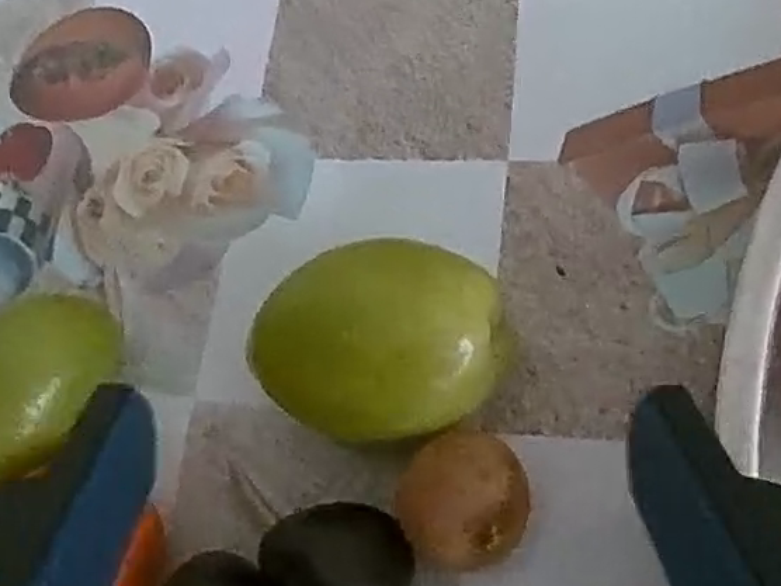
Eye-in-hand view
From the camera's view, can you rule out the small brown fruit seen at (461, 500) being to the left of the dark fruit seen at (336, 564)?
yes
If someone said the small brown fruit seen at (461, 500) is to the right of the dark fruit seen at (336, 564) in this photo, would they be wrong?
no
